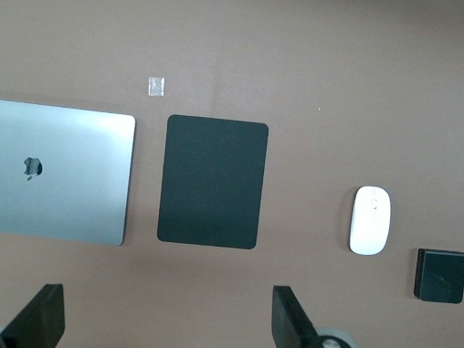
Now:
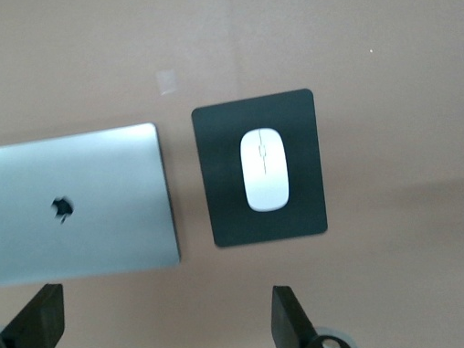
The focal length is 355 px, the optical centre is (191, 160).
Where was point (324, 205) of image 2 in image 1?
[257, 225]
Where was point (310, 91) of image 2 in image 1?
[266, 127]
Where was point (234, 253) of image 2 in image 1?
[171, 248]
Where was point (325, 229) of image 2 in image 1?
[253, 246]
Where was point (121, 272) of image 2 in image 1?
[66, 242]
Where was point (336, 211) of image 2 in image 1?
[265, 232]
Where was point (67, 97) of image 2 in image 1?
[69, 75]
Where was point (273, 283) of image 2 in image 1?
[198, 285]
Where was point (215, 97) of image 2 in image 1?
[191, 110]
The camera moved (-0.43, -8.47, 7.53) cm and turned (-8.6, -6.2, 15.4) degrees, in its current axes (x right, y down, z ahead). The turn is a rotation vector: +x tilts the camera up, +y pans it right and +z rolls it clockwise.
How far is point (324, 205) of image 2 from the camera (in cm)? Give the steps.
Same point in image 1: (257, 225)
Lens distortion: small
Corrected for the turn = (257, 225) rotated by (8.6, 6.2, -15.4) degrees = (304, 147)
Shift in y = 147 - 205 = -58 px
Pixels from centre = 147 - 160 = -13 px
Depth = (focal length × move down - pixels from centre × move ahead) / shift = (355 × (-8.47) - (-13) × 7.53) / (-58) = (-3006.85 - (-97.89)) / (-58) = -2908.96 / (-58) = 50.2 cm
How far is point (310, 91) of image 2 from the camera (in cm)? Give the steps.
Same point in image 1: (266, 127)
Lens distortion: small
Corrected for the turn = (266, 127) rotated by (8.6, 6.2, -15.4) degrees = (290, 45)
Shift in y = 45 - 91 = -46 px
Pixels from centre = 45 - 160 = -115 px
Depth = (focal length × move down - pixels from centre × move ahead) / shift = (355 × (-8.47) - (-115) × 7.53) / (-46) = (-3006.85 - (-865.95)) / (-46) = -2140.9 / (-46) = 46.5 cm
